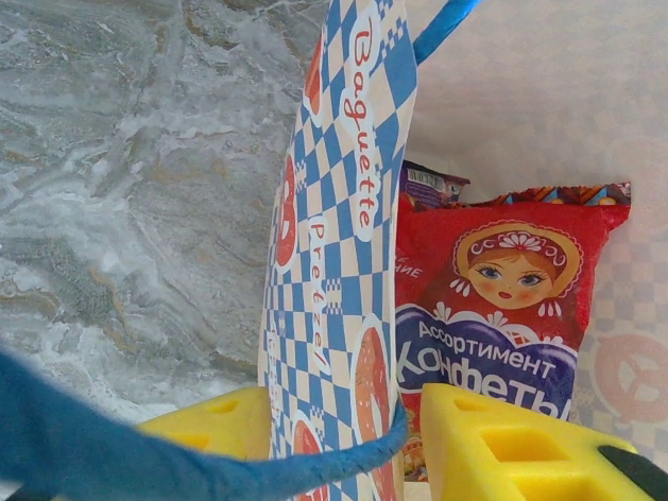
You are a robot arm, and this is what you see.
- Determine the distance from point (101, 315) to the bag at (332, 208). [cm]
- Around 25.5 cm
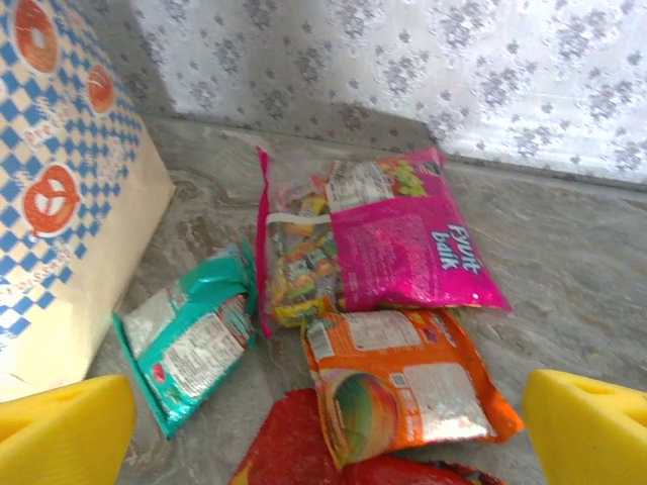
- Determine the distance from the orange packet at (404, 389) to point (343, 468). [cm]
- Around 7.0 cm
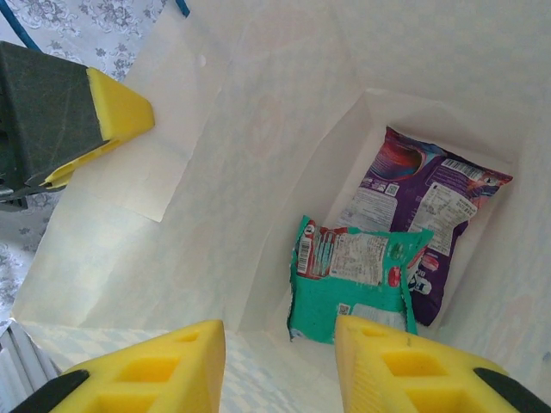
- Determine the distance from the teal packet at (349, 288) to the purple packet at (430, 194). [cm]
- Around 11.9 cm
